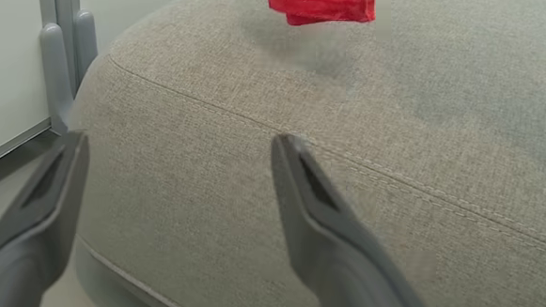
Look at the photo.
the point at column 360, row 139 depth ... 333 millimetres
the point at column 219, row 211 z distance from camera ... 354 millimetres
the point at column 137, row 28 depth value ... 426 millimetres
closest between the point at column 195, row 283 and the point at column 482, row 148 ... the point at column 482, row 148
